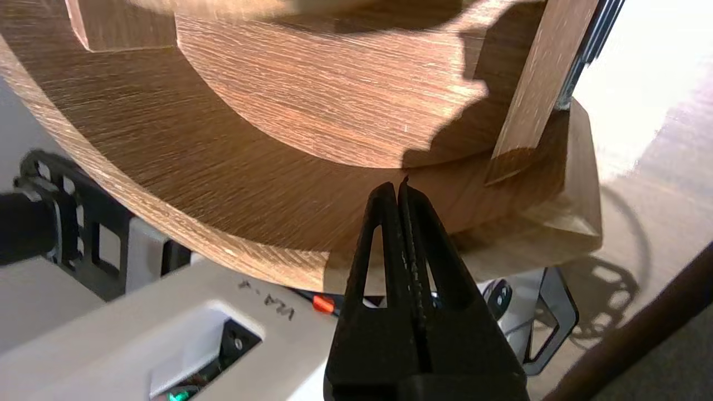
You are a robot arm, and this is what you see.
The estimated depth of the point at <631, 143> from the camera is 0.602 meters.
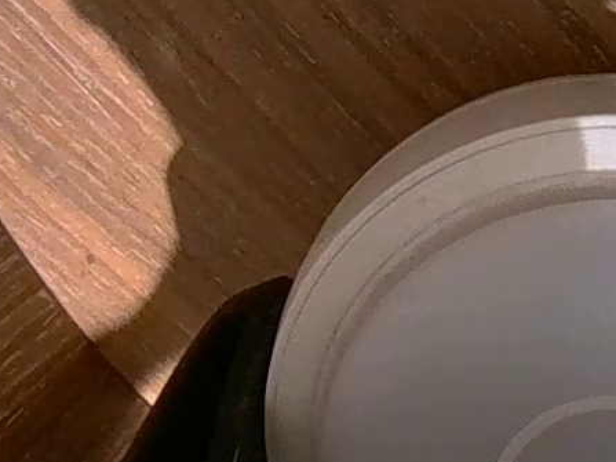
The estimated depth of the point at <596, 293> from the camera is 0.080 meters.
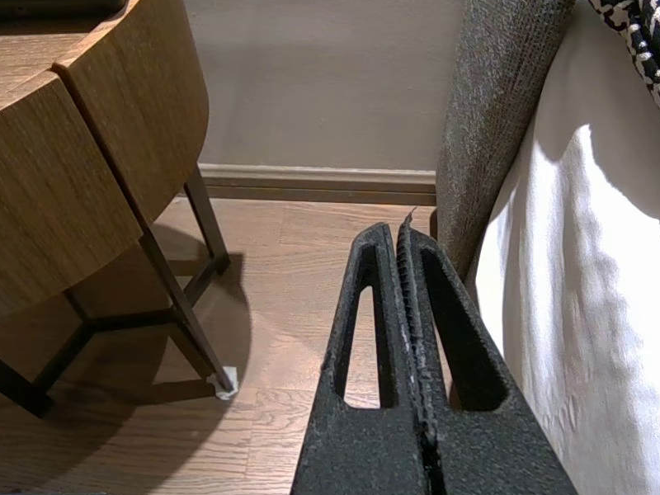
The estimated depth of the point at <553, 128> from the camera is 0.379 meters.
